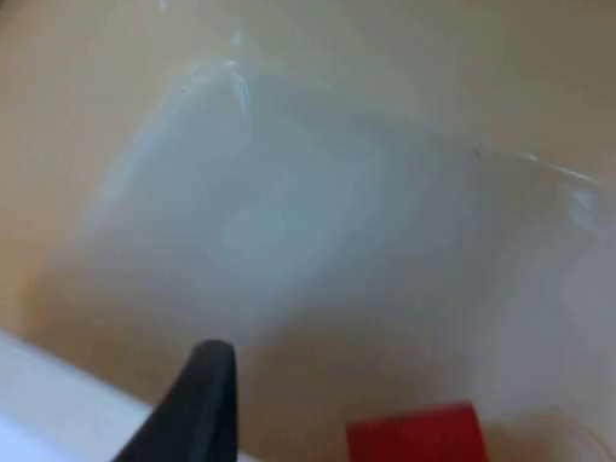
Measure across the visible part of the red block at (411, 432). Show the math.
True size ~ 5.7 cm
Endpoints: (346, 432), (481, 432)
Size in pixels = 481 - 346 = 135 px
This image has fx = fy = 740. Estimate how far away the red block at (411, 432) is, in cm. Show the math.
Distance from the camera = focal length * true size / size in pixels = 740 * 5.7 / 135 = 31.2 cm
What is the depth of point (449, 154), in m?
0.41
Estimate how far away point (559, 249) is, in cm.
37.7
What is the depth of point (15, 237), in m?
0.36
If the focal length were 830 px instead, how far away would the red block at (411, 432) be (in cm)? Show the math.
Distance from the camera = focal length * true size / size in pixels = 830 * 5.7 / 135 = 35.0 cm
